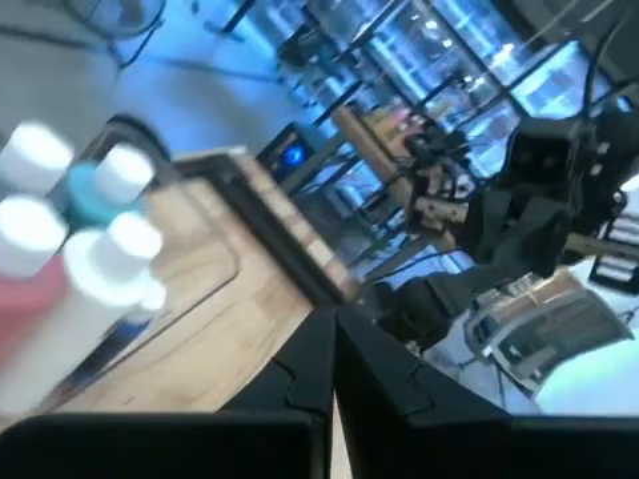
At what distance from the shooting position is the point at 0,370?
0.767ft

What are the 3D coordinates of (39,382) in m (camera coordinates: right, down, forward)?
(-0.164, 0.084, 0.243)

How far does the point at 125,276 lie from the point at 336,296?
1.602ft

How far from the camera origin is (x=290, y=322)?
575mm

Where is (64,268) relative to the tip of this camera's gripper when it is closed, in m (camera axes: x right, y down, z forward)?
(-0.129, -0.006, 0.093)

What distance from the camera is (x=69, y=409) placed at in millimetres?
298

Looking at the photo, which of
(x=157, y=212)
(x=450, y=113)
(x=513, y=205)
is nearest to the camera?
(x=513, y=205)

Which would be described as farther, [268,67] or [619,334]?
[268,67]

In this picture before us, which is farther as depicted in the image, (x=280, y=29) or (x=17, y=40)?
(x=280, y=29)

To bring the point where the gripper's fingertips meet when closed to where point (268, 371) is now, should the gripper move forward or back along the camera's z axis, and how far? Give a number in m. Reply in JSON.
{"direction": "back", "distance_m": 0.040}

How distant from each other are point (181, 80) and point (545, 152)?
9.820ft

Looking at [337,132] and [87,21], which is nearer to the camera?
[337,132]

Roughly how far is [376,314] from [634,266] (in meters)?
0.391

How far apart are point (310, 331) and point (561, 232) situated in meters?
0.299

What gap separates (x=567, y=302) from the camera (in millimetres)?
2559

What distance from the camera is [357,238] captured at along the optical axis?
2.797 m

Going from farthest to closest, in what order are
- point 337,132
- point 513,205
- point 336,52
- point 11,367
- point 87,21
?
point 336,52 → point 87,21 → point 337,132 → point 513,205 → point 11,367

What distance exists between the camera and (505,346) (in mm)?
2517

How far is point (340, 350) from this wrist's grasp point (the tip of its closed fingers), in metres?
0.024

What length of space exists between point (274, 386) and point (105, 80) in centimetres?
263.6

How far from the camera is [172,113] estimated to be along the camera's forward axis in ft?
8.343

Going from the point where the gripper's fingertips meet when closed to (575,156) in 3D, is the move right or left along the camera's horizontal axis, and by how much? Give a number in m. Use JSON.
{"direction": "right", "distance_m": 0.191}

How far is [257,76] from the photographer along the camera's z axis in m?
4.189

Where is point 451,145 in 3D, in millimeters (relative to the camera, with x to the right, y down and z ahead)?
(590, -420, 1959)

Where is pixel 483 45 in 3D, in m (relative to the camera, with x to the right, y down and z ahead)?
(1.451, -1.715, 3.878)

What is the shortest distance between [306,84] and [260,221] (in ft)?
13.289

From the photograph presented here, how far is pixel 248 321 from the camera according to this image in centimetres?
51.1
